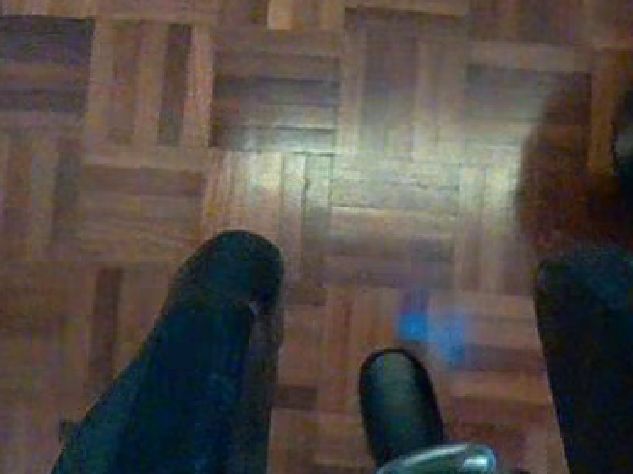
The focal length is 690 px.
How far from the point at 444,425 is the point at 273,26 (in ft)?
1.35

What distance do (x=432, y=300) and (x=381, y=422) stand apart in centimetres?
12.4

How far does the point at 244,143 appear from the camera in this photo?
0.66m

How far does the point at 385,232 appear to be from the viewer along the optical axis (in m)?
0.65

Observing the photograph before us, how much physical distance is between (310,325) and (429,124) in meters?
0.22

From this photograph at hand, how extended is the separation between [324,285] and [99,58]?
1.000 feet

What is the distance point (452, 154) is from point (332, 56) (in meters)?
0.15

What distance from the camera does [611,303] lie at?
2.99 inches

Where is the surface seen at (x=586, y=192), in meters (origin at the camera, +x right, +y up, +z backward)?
(0.256, 0.043, -0.634)

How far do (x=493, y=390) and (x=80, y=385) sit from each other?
0.39 meters

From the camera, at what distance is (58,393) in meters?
0.66

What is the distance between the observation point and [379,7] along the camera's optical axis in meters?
0.65

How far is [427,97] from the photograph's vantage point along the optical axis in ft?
2.13

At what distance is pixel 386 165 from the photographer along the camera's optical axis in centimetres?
65.0

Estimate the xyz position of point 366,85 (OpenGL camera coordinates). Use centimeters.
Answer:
(4.8, 14.4, -65.2)

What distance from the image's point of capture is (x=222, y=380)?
68 millimetres

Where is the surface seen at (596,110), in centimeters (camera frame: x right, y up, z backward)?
(26.6, 12.0, -63.5)

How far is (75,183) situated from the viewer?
667 mm
